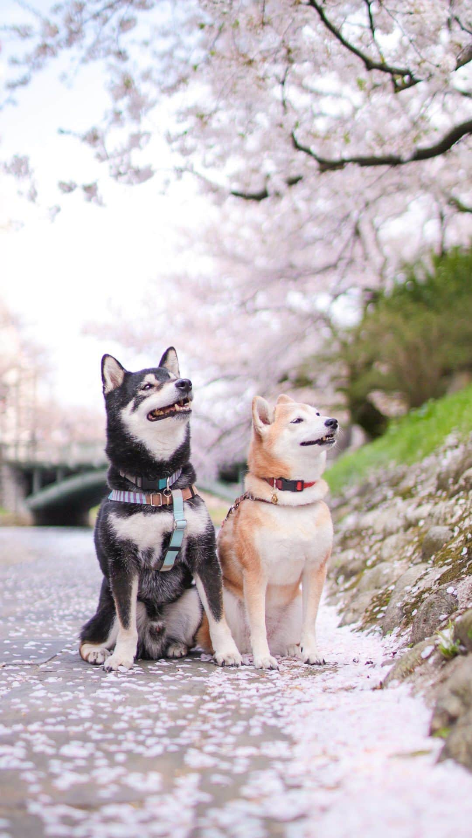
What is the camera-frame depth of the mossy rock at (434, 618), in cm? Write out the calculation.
Edges: (454, 595), (410, 641)
Physical size parallel to the image plane ≈ 29.7 cm
Size in pixels = √((454 - 410)² + (641 - 595)²) = 64 px
Focal length ≈ 640 px
Distance from the camera = focal length × physical size / size in pixels = 640 × 29.7 / 64 = 297.0 cm
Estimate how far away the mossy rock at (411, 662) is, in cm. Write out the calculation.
Edges: (382, 687), (434, 639)
Physical size parallel to the image plane ≈ 29.3 cm
Size in pixels = √((434 - 382)² + (687 - 639)²) = 71 px
Distance from the camera = focal length × physical size / size in pixels = 640 × 29.3 / 71 = 264.1 cm
